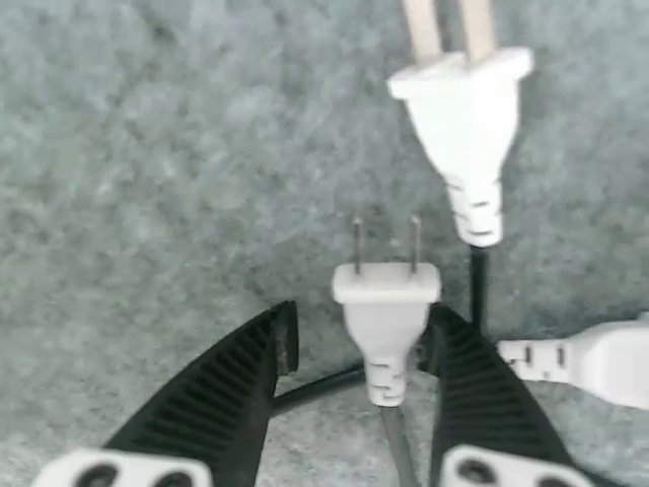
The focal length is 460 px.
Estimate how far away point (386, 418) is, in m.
0.127
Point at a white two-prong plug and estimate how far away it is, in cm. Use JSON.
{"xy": [386, 298], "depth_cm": 10.4}
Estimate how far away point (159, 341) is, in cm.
12.6
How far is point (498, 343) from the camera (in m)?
0.119
